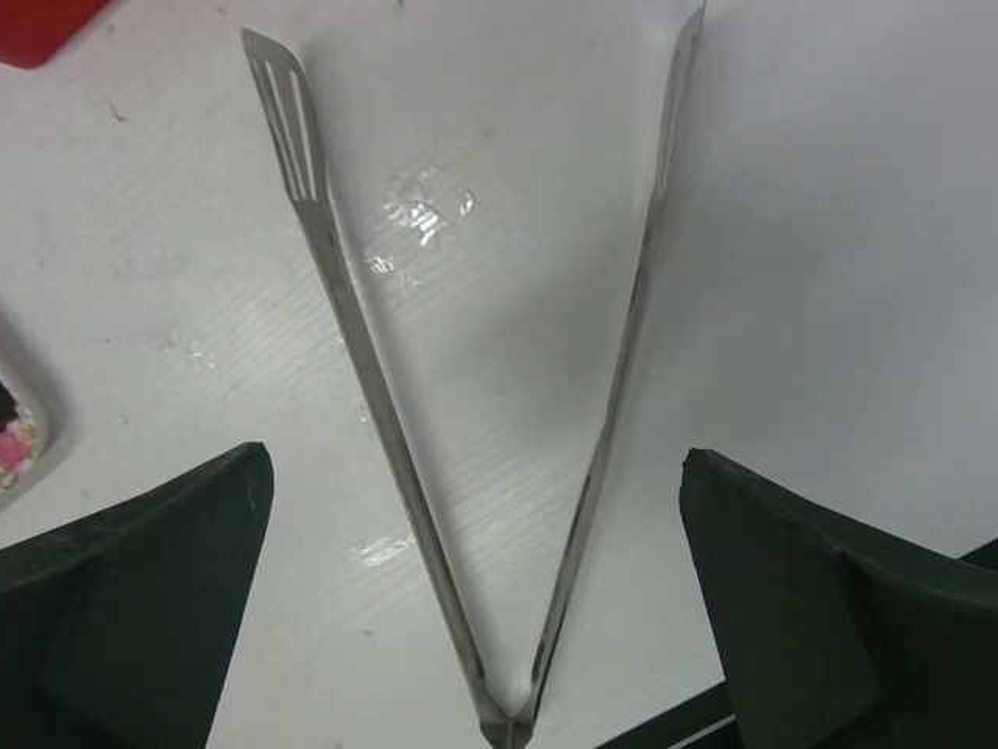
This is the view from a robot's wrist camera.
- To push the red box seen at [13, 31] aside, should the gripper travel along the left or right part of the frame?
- left
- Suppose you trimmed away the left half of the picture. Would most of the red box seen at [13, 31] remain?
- no
